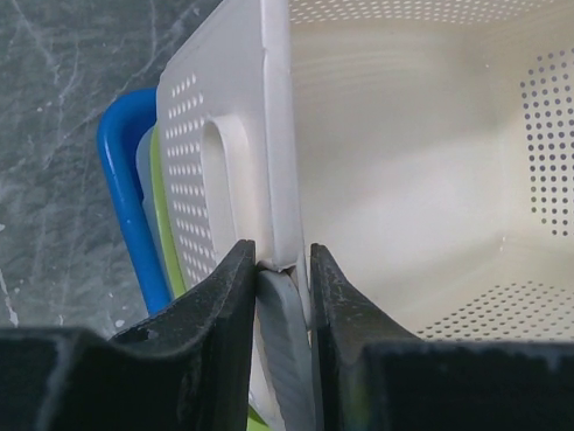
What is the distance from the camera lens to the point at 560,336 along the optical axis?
33.6cm

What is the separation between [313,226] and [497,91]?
0.264 meters

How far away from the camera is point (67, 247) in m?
0.451

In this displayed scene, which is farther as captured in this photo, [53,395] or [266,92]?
[266,92]

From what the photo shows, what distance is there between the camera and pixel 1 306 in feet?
1.395

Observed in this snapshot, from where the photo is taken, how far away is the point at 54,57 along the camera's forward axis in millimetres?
470

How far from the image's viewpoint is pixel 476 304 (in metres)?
0.399

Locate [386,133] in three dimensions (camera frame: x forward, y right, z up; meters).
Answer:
(0.376, 0.083, 0.068)

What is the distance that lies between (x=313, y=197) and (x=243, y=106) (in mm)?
196

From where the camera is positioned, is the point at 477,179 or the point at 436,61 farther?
the point at 477,179

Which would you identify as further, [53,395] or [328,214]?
[328,214]

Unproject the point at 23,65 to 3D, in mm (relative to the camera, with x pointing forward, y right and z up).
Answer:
(458, -263, 149)

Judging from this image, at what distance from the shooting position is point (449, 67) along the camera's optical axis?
412mm

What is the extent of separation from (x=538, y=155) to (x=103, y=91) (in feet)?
1.478

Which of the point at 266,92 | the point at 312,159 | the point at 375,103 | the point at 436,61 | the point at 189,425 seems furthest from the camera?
the point at 436,61

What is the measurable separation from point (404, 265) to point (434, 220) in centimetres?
5.6

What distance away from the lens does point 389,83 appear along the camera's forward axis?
0.369m

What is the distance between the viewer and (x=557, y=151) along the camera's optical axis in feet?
1.388

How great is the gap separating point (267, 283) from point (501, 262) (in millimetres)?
385

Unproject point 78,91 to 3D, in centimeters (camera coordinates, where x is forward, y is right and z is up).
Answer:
(47.5, -21.5, 12.8)

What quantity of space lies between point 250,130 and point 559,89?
389 mm

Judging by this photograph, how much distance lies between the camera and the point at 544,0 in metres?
0.339

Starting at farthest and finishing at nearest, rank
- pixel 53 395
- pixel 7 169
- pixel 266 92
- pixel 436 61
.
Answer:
pixel 7 169, pixel 436 61, pixel 266 92, pixel 53 395
